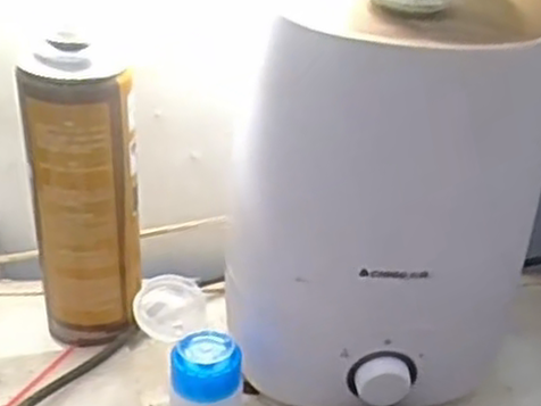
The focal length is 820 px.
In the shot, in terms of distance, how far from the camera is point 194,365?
1.534 feet

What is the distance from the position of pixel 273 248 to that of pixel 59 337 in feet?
0.664

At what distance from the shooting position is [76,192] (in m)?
0.517

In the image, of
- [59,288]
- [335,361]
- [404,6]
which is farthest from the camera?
[59,288]

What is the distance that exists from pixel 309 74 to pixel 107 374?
25.3 cm

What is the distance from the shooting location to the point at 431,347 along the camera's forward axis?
48.4 centimetres

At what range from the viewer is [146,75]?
23.29 inches

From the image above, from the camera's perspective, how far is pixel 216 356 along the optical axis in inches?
18.55

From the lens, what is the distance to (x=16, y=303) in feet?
2.013

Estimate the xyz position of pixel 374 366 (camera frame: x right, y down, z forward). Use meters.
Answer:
(0.062, 0.097, 0.479)

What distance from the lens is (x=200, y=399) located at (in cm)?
47.2

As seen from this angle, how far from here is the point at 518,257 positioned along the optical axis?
1.620 feet

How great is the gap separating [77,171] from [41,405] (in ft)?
0.476

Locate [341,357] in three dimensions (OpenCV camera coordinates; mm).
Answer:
(42, 92, 483)

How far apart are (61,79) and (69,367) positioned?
18.6 cm

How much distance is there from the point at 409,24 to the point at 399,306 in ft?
0.508

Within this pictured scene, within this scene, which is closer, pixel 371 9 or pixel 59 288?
pixel 371 9

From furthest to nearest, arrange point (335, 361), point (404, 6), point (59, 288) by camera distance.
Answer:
point (59, 288) > point (335, 361) > point (404, 6)

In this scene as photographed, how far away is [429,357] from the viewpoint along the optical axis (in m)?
0.485

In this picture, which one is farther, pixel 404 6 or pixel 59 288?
pixel 59 288

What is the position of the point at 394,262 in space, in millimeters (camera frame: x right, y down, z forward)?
(69, 33, 447)

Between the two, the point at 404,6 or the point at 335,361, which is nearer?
the point at 404,6

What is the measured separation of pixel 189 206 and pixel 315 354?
0.617 feet
